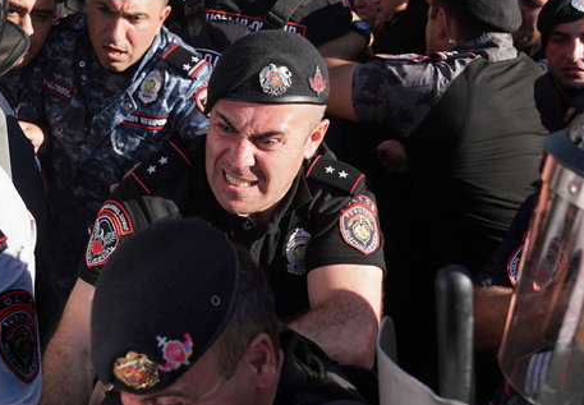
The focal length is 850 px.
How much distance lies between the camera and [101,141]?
348 cm

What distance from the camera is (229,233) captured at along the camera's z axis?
2.71 m

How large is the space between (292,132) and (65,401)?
104 centimetres

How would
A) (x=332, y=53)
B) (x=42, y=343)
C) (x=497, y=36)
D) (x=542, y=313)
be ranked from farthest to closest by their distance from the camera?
(x=332, y=53), (x=497, y=36), (x=42, y=343), (x=542, y=313)

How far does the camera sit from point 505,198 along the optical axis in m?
3.23

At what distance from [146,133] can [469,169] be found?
1.29m

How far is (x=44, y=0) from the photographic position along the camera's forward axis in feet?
12.0

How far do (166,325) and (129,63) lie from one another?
207 cm

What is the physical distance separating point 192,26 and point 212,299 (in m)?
3.08

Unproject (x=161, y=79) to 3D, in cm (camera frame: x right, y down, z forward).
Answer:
(-54, -51, 347)

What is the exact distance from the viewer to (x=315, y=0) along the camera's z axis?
4436 millimetres

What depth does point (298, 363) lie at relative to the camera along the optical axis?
191 centimetres

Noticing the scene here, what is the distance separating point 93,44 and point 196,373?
2253 mm

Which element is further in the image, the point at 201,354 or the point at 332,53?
the point at 332,53

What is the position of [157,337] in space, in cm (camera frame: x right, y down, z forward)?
(-26, 26, 164)

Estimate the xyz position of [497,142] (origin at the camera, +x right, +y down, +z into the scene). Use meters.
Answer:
(0.76, -0.23, 3.23)

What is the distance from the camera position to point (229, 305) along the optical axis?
1.71 meters

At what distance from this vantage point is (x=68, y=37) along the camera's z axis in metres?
3.74

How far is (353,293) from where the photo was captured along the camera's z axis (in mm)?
2576

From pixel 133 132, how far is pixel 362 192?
3.71ft

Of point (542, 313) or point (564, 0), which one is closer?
point (542, 313)

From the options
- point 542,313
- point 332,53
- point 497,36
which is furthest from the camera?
point 332,53
